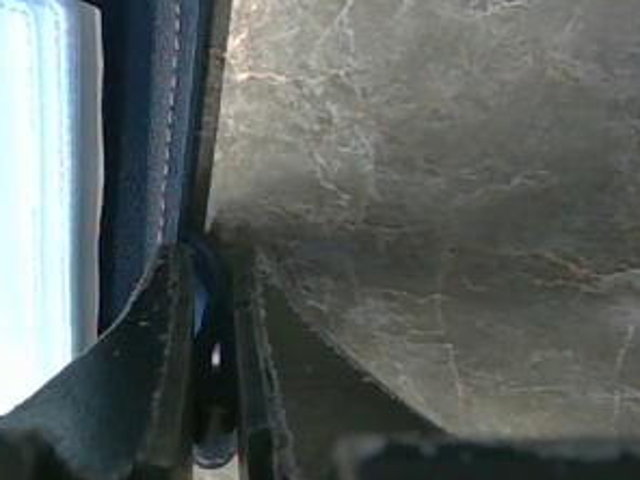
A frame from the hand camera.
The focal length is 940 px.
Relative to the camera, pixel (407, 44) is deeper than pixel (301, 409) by 4.8 centimeters.
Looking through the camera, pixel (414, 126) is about 13.7 centimeters away.
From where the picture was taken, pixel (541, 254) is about 13.8 centimeters away.
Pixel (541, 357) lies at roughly 14.4 centimeters from the camera.
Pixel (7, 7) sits 13.3 centimeters from the camera.
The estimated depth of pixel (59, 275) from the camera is 15.0 centimeters.
